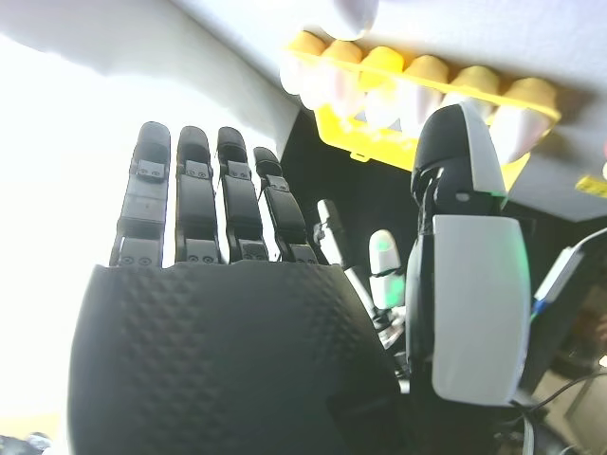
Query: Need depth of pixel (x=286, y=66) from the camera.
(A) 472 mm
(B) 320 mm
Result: (B)
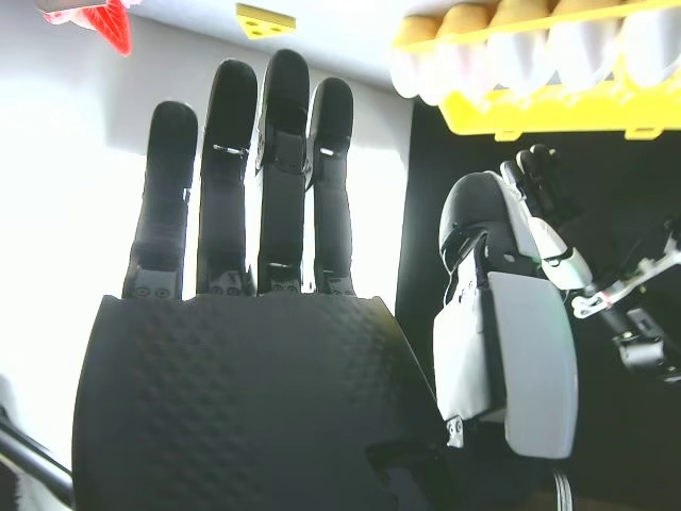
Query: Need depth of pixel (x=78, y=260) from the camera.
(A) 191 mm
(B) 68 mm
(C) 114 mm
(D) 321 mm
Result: (D)
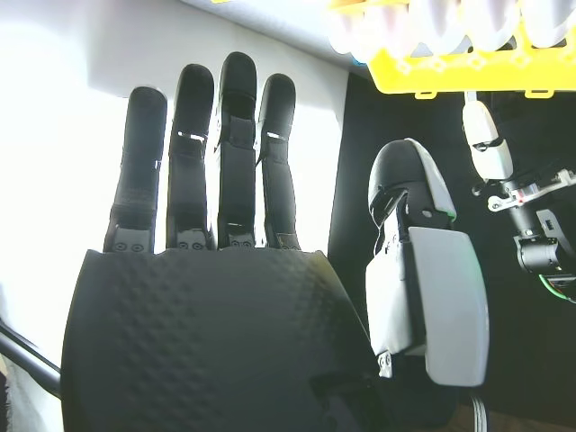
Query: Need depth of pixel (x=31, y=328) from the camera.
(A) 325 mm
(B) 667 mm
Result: (A)
